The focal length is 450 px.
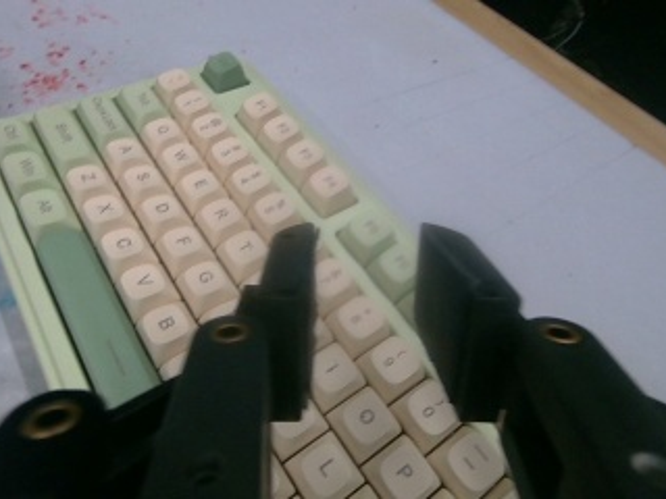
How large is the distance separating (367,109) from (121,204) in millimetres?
174

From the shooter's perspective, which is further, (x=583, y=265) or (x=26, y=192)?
(x=583, y=265)

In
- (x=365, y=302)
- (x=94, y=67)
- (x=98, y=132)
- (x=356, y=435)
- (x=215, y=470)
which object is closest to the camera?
(x=215, y=470)

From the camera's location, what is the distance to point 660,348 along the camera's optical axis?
21.9 centimetres

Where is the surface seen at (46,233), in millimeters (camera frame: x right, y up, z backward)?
(-105, 6, -165)

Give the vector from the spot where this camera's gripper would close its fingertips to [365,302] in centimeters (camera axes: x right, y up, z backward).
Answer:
(0.3, -1.2, -4.9)

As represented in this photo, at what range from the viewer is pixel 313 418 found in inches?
5.48

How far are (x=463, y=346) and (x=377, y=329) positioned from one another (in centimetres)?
7.8

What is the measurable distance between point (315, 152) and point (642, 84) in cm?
169.2

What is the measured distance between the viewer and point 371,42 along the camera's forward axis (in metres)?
0.35

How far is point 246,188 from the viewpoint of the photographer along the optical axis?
0.19 meters

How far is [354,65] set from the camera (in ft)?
1.06

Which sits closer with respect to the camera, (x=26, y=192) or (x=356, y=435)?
(x=356, y=435)

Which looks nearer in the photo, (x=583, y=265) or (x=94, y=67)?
(x=583, y=265)

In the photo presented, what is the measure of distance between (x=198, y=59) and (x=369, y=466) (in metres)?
0.27

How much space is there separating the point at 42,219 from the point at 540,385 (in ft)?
0.57

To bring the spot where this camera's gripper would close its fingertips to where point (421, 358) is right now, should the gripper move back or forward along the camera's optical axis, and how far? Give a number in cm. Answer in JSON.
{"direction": "forward", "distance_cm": 4.3}

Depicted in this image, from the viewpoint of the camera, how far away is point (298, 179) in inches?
7.77

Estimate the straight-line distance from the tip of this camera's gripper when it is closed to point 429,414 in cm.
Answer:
5.9

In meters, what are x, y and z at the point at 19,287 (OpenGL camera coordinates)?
(-0.111, -0.014, -0.159)

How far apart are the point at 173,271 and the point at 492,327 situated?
0.402 ft

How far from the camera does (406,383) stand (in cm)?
14.7

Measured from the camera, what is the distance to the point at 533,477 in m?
0.07

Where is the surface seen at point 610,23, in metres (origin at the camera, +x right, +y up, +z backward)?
(0.940, 0.765, -1.526)

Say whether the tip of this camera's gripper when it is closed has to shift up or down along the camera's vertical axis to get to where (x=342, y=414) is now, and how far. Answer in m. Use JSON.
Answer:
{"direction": "down", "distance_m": 0.045}

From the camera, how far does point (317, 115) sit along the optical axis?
0.28 meters

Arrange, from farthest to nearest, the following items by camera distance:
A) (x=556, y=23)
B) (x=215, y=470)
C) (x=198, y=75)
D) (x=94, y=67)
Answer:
1. (x=556, y=23)
2. (x=94, y=67)
3. (x=198, y=75)
4. (x=215, y=470)
